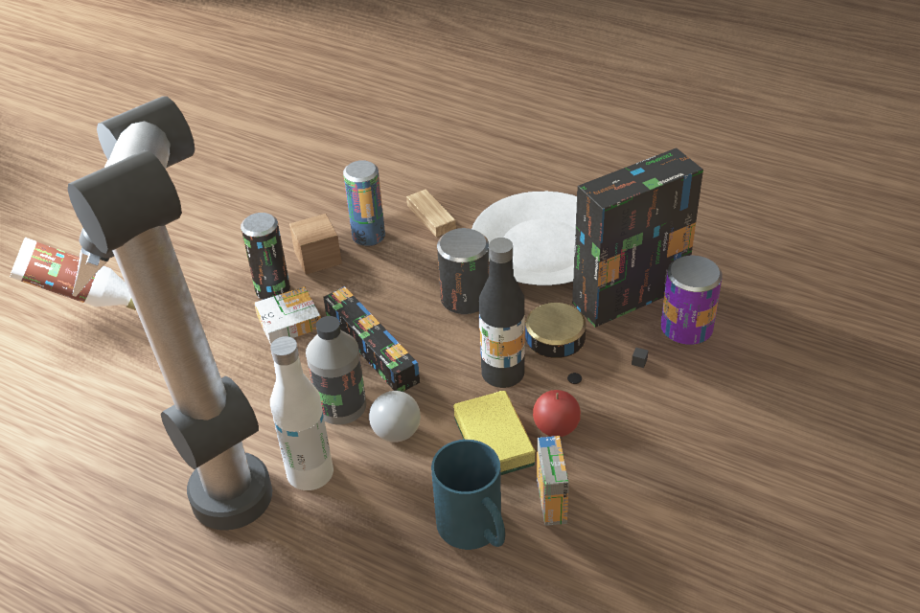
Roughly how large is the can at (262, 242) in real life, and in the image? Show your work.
Actual size ~ 12.9 cm
Endpoints: (256, 213), (275, 295)
Apparent size = sqrt((275 - 256)**2 + (295 - 213)**2) = 84 px
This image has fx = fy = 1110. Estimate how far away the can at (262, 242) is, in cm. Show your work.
Depth = focal length * actual size / apparent size = 1110 * 12.9 / 84 = 170.5 cm
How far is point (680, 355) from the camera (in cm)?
154.9
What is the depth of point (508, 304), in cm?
141.8
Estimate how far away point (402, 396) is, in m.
1.428
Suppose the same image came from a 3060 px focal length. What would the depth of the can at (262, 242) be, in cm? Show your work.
Depth = focal length * actual size / apparent size = 3060 * 12.9 / 84 = 469.9 cm
